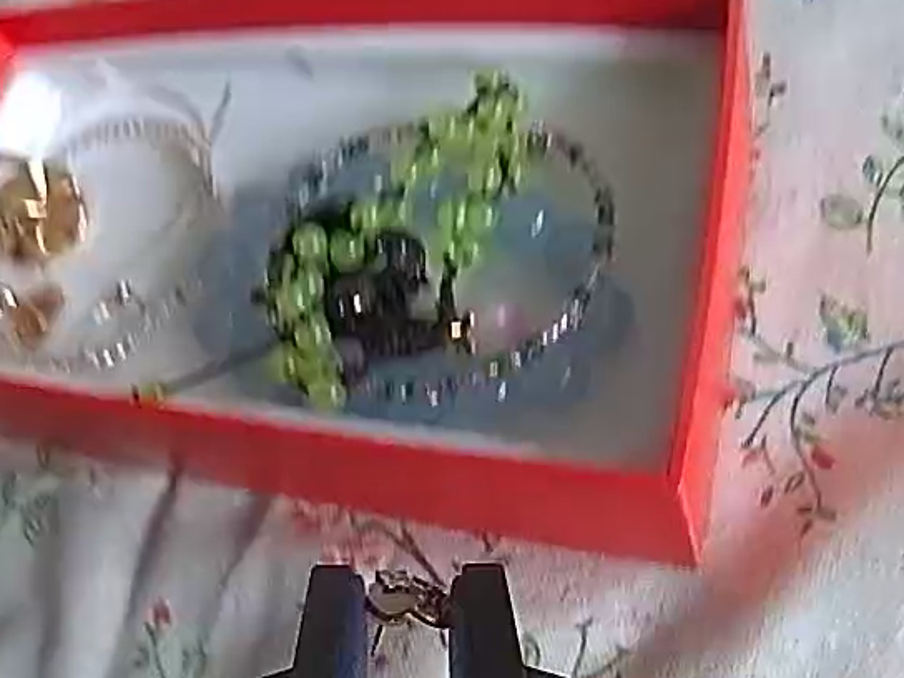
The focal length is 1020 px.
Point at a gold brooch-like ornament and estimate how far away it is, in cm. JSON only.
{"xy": [30, 210], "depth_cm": 21.8}
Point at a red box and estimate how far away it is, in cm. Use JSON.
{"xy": [373, 464], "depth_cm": 16.8}
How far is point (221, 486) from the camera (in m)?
0.224
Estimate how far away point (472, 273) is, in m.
0.170
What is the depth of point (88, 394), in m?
0.174
